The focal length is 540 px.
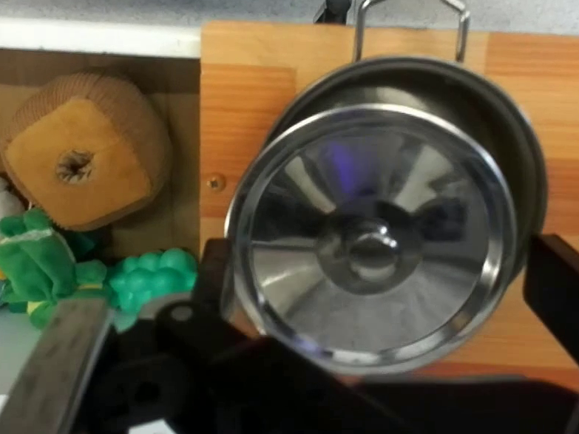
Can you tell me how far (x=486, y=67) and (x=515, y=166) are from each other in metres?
0.044

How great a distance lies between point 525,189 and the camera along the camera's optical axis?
18.9cm

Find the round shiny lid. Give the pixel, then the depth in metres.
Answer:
[324, 302], 0.192 metres

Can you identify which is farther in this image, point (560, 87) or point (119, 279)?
point (119, 279)

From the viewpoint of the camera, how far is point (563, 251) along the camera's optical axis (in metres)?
0.144

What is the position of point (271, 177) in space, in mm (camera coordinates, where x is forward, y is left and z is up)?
(181, 6, 13)

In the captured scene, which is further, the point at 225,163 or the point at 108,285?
the point at 108,285

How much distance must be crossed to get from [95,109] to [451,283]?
168mm

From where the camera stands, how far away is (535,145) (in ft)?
0.597

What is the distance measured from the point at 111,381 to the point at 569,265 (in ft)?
0.366

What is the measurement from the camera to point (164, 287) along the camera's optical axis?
299 mm

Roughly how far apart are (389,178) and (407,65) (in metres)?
0.039

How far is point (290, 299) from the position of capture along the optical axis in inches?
7.58

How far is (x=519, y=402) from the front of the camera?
90 millimetres

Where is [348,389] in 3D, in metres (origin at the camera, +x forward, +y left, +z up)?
(0.085, -0.009, -0.027)

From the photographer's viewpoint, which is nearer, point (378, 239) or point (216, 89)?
point (378, 239)

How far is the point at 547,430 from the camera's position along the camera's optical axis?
8.4 cm

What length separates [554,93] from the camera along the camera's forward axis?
208 mm
